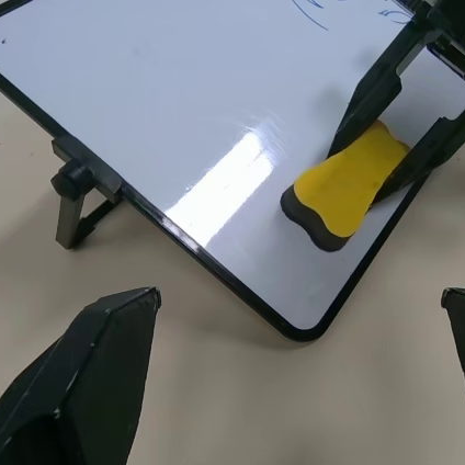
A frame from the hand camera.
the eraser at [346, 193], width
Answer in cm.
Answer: 2.9 cm.
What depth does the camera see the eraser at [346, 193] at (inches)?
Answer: 7.7 in.
